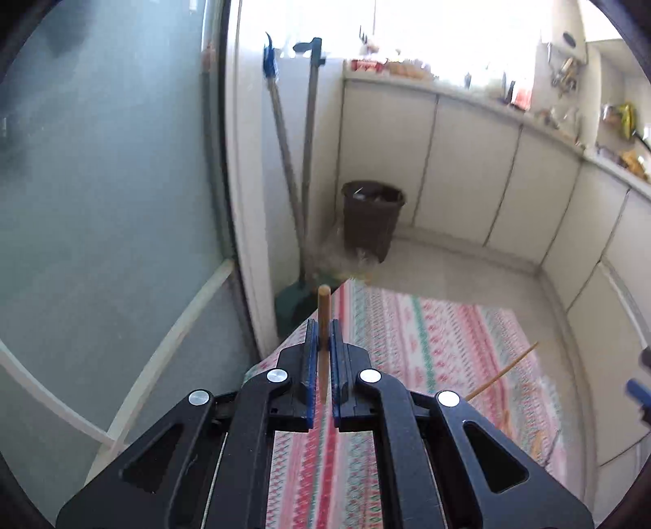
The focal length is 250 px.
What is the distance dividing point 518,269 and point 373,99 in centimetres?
116.1

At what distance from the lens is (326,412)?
0.341 metres

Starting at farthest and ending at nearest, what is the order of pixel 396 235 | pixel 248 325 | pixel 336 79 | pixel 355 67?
pixel 396 235 > pixel 355 67 > pixel 336 79 > pixel 248 325

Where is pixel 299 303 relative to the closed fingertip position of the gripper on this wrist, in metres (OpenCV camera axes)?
(-0.079, 0.080, 0.618)

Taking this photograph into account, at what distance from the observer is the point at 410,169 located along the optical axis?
3.353 ft

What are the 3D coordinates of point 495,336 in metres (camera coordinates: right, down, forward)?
(0.381, 0.159, 0.451)

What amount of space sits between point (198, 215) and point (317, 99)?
2.227 feet

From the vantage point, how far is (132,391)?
152 millimetres

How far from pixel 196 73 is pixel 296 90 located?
0.479 meters

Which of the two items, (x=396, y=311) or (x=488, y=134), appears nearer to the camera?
(x=396, y=311)

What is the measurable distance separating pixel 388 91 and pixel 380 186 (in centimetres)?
43.8

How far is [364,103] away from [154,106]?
1.015m

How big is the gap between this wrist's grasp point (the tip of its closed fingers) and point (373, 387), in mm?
60

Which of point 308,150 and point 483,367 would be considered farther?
point 308,150

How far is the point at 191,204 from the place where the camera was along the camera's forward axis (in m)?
0.215

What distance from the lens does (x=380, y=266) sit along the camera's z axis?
106.8cm

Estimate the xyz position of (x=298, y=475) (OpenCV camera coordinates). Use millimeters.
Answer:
(-38, 290, 255)

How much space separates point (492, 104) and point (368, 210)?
2.426 ft

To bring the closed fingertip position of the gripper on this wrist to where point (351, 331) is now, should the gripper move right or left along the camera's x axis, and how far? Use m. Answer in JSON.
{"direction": "right", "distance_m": 0.051}

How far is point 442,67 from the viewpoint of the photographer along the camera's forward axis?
41.91 inches

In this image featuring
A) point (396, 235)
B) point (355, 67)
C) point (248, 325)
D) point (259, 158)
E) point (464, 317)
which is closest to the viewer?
point (259, 158)

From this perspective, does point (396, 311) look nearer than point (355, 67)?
Yes

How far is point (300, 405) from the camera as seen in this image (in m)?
0.070

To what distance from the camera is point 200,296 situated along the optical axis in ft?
0.838

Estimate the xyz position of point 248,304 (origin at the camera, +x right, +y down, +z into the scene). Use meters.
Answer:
(-0.114, 0.057, 0.359)

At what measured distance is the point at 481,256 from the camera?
1.152 meters

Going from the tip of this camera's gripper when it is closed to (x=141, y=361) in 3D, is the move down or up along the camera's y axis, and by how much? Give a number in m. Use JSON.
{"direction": "down", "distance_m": 0.051}
